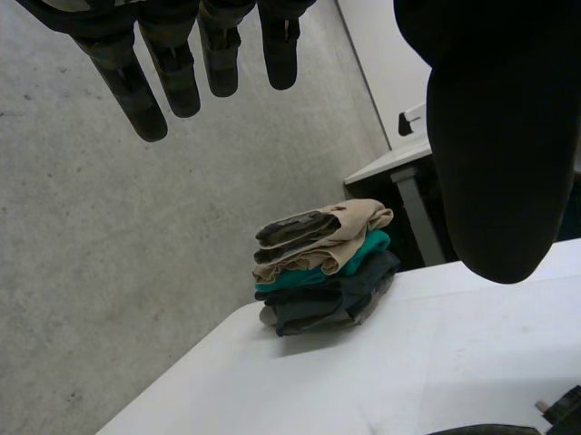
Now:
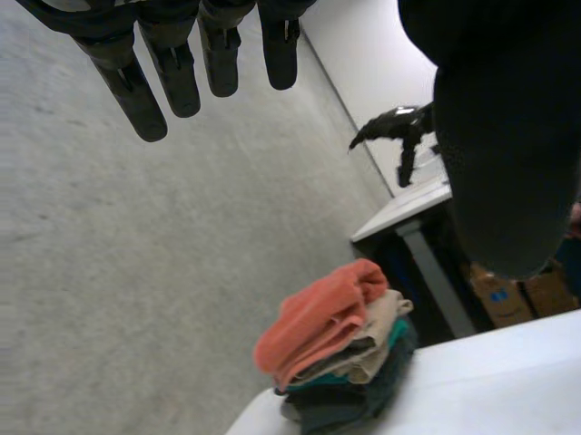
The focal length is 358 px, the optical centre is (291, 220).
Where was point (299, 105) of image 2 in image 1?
[307, 38]
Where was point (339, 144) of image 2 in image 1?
[344, 85]
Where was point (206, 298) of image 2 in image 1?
[194, 210]
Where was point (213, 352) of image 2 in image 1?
[198, 263]
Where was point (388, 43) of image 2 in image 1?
out of view
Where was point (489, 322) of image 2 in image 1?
hidden
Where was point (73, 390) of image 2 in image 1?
[56, 272]
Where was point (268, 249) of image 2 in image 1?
[260, 175]
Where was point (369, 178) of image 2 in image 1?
[370, 125]
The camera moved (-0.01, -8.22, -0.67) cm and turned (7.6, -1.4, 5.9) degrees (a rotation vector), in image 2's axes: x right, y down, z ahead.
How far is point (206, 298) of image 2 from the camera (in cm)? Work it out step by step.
In image 1: (194, 210)
Lens distortion: small
With the camera's turn undone = (194, 210) rotated by (-7.6, 1.4, -5.9) degrees = (205, 267)
Shift in y = 267 - 298 = -31 px
Pixels from centre = 267 - 220 = 47 px
Depth = (focal length * move down - pixels from centre * move ahead) / shift = (358 * (-8.22) - 47 * (-0.67)) / (-31) = (-2942.76 - (-31.49)) / (-31) = -2911.27 / (-31) = 93.9 cm
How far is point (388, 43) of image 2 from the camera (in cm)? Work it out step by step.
In image 1: out of view, so can't triangulate
Depth by eye: about 248.6 cm
